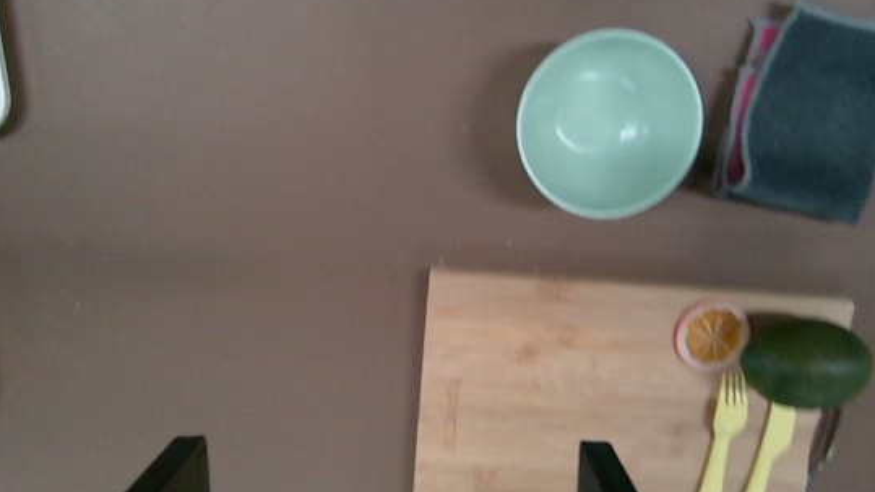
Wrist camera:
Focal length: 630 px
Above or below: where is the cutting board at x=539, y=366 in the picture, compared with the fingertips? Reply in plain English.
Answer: In the picture, the cutting board at x=539, y=366 is above the fingertips.
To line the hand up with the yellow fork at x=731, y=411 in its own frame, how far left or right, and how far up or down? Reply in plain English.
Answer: Aligning the claw with the yellow fork at x=731, y=411 in the gripper frame takes 0.245 meters right and 0.125 meters down.
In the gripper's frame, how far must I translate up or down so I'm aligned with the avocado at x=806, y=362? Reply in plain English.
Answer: The up/down move of the end effector in its own frame that lines it up with the avocado at x=806, y=362 is 0.066 meters down.
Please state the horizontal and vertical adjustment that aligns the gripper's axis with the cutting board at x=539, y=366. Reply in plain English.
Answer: To line the gripper up with the cutting board at x=539, y=366 in its own frame, it should move 0.092 meters right and 0.089 meters down.
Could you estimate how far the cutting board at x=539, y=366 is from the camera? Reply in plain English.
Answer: The photo places the cutting board at x=539, y=366 at a depth of 0.497 meters.
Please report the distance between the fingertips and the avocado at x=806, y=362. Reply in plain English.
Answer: Measured at the fingertips, my distance to the avocado at x=806, y=362 is 0.379 meters.
